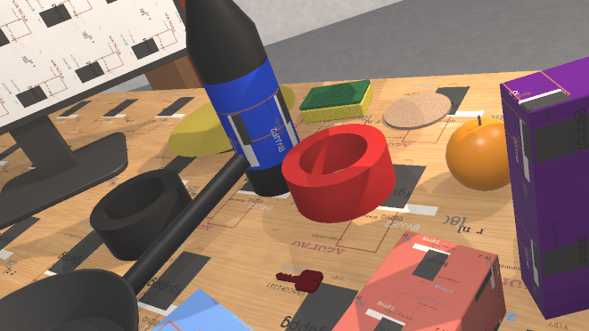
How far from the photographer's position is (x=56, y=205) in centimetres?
74.2

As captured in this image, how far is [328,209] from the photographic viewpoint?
479 mm

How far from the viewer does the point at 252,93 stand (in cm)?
49.8

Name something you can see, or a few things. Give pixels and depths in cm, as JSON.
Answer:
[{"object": "monitor", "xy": [36, 52], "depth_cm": 72.3}, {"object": "sponge", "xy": [337, 101], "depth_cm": 65.3}, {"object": "key", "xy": [303, 280], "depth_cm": 43.1}]

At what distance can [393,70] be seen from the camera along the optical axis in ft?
8.942

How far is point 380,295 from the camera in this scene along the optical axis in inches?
12.35

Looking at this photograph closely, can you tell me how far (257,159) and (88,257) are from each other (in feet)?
0.800

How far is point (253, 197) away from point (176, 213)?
0.295 feet

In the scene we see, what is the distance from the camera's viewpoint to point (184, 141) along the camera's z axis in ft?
2.452

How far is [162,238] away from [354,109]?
0.311 metres

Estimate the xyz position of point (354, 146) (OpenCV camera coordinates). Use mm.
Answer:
(68, -22, 538)

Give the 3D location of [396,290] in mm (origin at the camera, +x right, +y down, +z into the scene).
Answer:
(67, 83, 313)

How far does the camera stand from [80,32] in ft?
2.396

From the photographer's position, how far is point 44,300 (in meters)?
0.497
